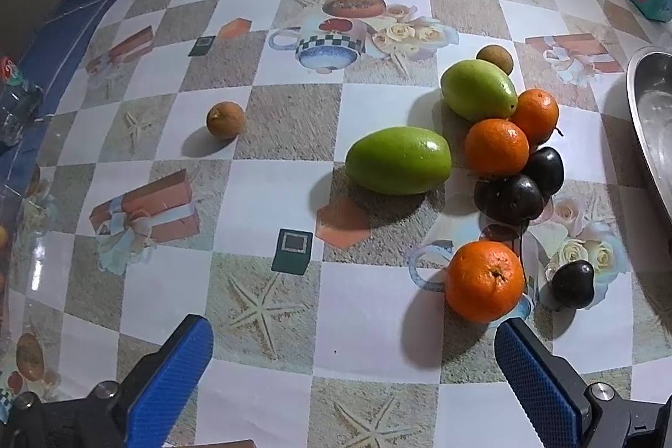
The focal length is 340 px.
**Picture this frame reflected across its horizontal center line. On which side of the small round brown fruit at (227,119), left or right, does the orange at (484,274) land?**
Right

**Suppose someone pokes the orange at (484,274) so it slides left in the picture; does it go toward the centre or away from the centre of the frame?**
Toward the centre

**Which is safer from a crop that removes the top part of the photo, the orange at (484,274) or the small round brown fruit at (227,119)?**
The orange

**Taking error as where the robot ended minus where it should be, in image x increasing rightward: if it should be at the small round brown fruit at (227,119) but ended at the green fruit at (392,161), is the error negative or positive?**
Positive

